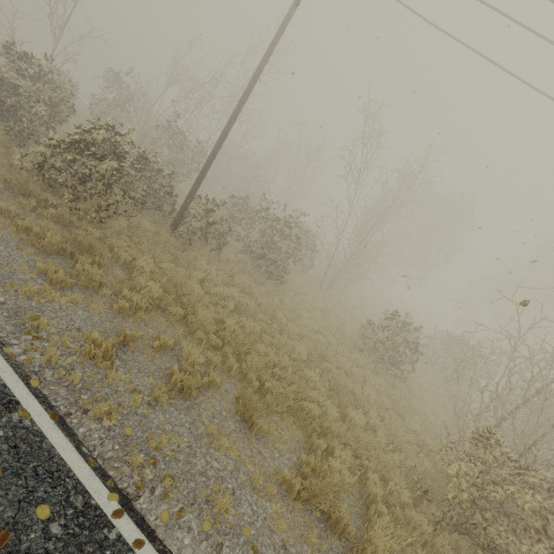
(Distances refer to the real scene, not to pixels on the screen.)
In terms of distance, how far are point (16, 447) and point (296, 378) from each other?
542cm

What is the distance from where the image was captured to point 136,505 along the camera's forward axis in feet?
11.6

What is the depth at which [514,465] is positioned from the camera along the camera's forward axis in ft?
19.1

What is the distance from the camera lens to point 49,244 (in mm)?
6454

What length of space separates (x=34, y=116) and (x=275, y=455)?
1401 cm

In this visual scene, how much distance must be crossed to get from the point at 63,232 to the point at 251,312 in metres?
5.72

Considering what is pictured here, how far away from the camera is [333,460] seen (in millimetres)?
5431

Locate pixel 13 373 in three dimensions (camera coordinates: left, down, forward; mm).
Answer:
(3642, 1337, 3885)

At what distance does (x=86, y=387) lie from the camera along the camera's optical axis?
14.7ft

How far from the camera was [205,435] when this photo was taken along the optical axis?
16.3 ft

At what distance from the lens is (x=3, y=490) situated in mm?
2877

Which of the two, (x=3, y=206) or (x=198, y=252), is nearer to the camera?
(x=3, y=206)

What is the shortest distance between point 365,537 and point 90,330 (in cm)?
588

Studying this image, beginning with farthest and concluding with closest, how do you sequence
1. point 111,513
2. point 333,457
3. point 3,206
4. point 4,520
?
point 3,206 > point 333,457 > point 111,513 > point 4,520

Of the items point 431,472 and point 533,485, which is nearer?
point 533,485

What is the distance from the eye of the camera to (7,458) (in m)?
3.10

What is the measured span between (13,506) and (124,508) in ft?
3.58

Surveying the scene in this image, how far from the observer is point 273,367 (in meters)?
7.96

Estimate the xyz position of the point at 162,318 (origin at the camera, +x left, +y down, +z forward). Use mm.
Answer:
(2882, 1037, 7106)

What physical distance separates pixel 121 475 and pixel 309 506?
3.23m

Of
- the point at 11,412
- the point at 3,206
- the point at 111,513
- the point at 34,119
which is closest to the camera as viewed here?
the point at 111,513

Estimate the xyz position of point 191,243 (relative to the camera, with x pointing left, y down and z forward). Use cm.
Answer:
(365, -145, 1207)

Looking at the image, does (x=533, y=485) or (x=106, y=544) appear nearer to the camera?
(x=106, y=544)
